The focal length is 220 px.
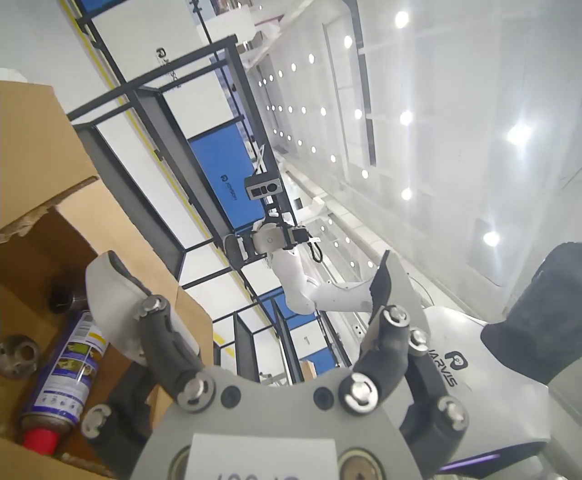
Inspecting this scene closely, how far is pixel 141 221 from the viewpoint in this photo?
106.7cm

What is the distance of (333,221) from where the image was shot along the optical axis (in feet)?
21.984

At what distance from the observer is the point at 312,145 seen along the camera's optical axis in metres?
6.664

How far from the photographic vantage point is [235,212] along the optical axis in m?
3.212

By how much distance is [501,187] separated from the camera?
3389mm

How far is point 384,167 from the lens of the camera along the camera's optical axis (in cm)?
502.6

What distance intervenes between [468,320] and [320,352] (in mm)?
4722

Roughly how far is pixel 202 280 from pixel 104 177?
627 millimetres

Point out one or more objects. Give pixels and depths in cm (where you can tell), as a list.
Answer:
- darker metal cylinder [63, 298]: 32.2 cm
- grey metal fitting [17, 356]

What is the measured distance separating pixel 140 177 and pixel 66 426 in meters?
2.617

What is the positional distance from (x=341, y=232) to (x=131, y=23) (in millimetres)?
6040

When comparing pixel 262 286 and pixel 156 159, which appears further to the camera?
pixel 262 286

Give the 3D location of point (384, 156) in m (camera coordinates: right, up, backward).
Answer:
(2.431, 1.998, -4.896)

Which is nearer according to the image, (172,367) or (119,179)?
(172,367)

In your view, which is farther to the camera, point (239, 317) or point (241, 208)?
point (241, 208)

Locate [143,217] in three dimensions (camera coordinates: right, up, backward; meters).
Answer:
(-0.689, 0.138, -1.096)

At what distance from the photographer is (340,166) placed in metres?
6.186

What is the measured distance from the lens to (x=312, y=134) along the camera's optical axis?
20.973ft
